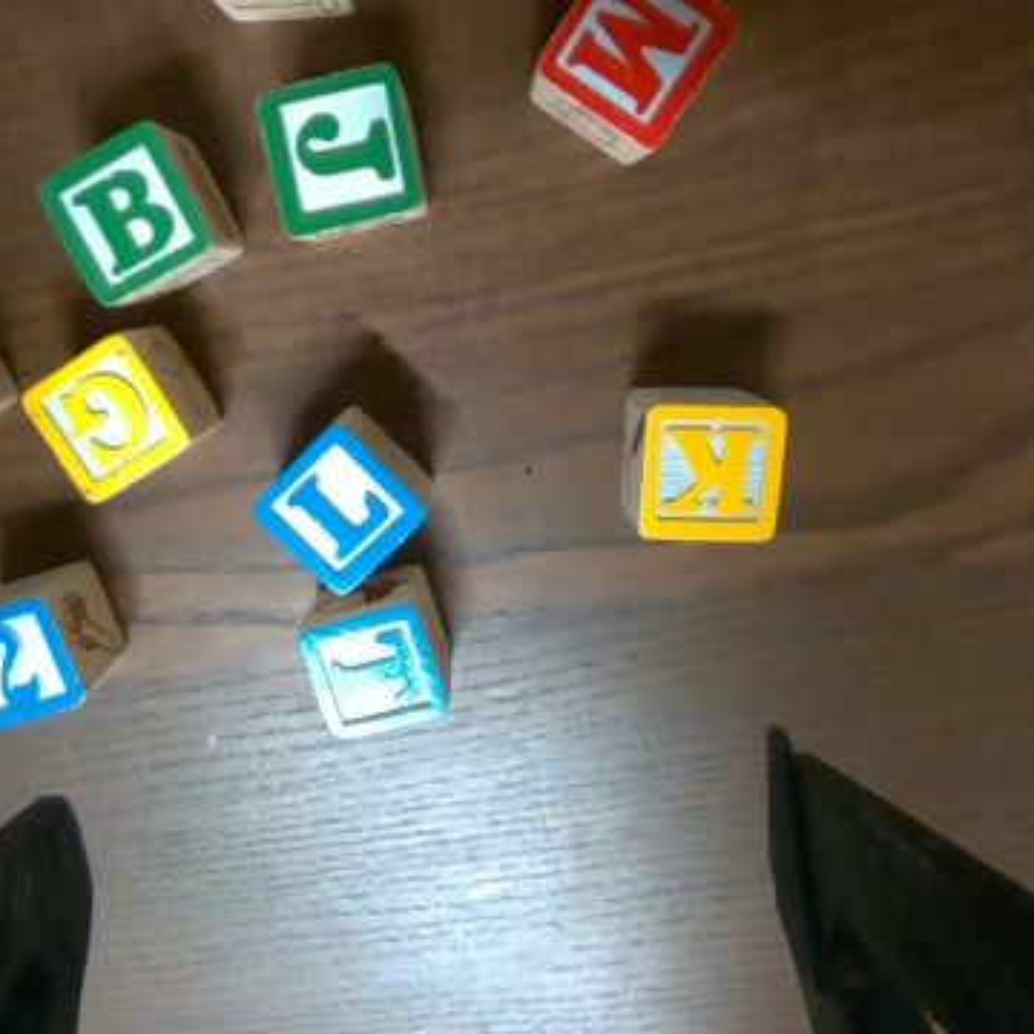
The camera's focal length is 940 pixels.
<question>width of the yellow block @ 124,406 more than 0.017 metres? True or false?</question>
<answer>True.</answer>
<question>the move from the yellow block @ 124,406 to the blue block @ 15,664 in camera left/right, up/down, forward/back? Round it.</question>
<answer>Left 0.03 metres, down 0.06 metres and forward 0.02 metres.</answer>
